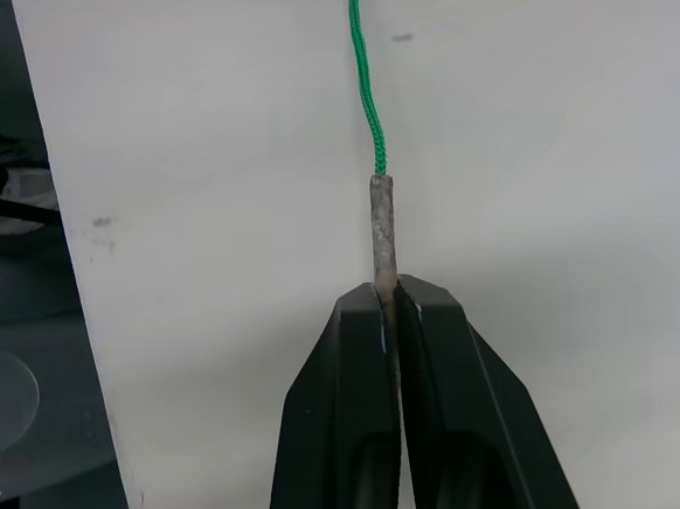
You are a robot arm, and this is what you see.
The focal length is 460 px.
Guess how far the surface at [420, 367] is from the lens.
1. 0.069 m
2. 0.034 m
1. 0.069 m
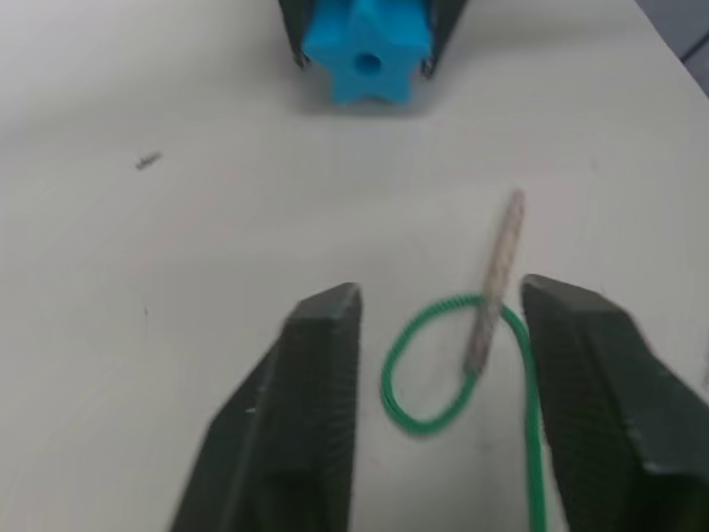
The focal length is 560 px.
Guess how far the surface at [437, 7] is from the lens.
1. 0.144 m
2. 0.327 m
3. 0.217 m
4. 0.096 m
1. 0.144 m
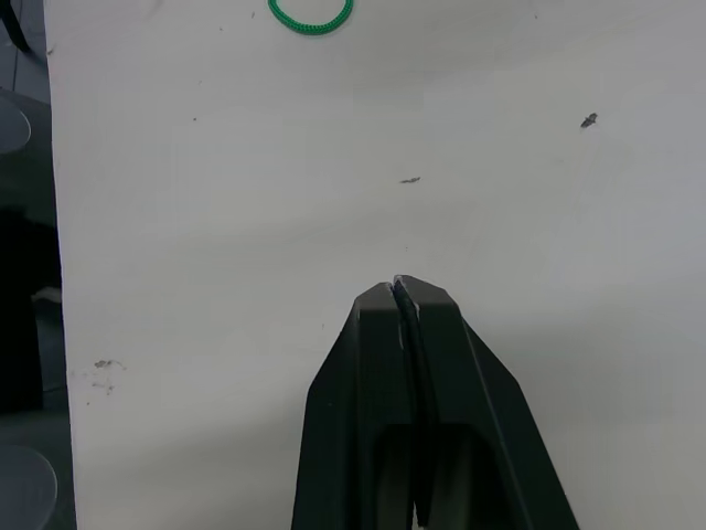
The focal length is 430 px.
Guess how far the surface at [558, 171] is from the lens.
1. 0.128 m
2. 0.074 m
1. 0.128 m
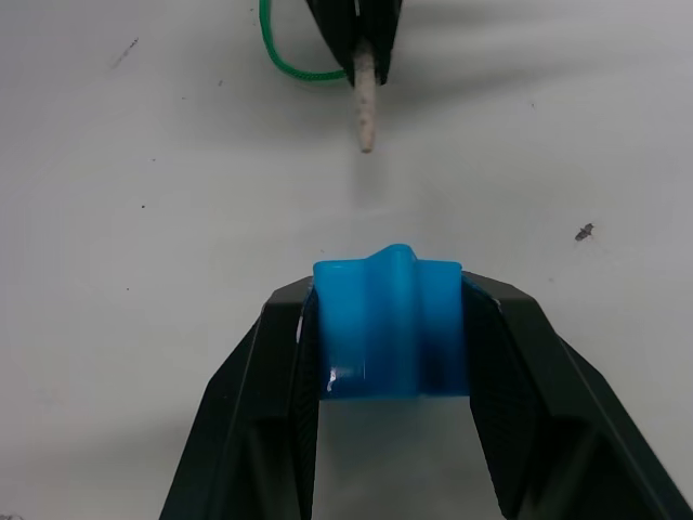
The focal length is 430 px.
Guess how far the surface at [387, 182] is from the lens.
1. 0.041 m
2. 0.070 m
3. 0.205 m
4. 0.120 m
4. 0.120 m
